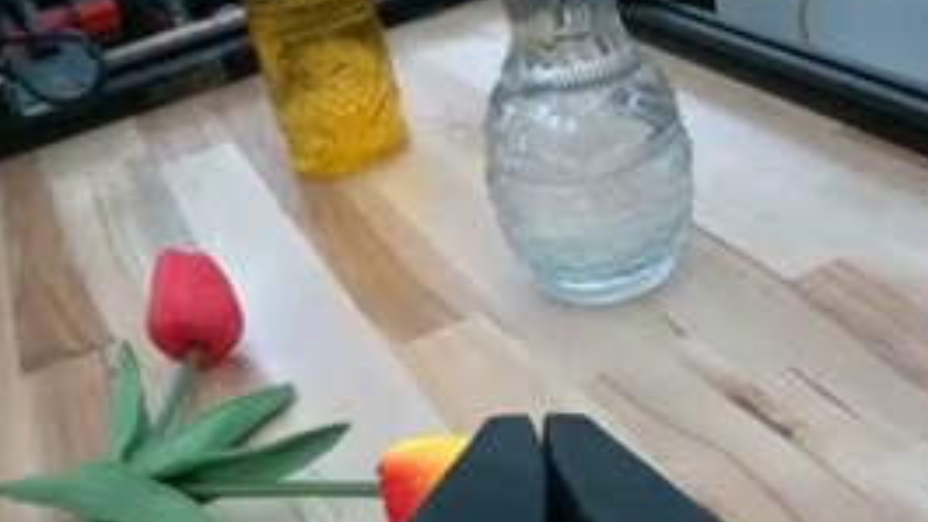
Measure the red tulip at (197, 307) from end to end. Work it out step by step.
Actual size ≈ 4.2 cm
Edge pixels: (188, 363), (206, 253)
Size in pixels = √((206 − 188)² + (363 − 253)²) = 111 px
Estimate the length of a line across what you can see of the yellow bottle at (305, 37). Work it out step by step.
Actual size ≈ 6.1 cm
Edge pixels: (258, 49), (380, 19)
Size in pixels = √((380 − 258)² + (49 − 19)²) = 126 px
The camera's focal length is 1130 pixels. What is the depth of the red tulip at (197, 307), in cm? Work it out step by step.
Depth = focal length × actual size ÷ size in pixels = 1130 × 4.2 ÷ 111 = 42.8 cm
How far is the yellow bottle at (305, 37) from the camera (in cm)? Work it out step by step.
Depth = focal length × actual size ÷ size in pixels = 1130 × 6.1 ÷ 126 = 54.7 cm
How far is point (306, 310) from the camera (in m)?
0.45
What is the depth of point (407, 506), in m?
0.30
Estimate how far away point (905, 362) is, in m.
0.34
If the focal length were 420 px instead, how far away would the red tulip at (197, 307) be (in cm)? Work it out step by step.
Depth = focal length × actual size ÷ size in pixels = 420 × 4.2 ÷ 111 = 15.9 cm
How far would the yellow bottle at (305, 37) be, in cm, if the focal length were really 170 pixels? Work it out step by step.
Depth = focal length × actual size ÷ size in pixels = 170 × 6.1 ÷ 126 = 8.2 cm
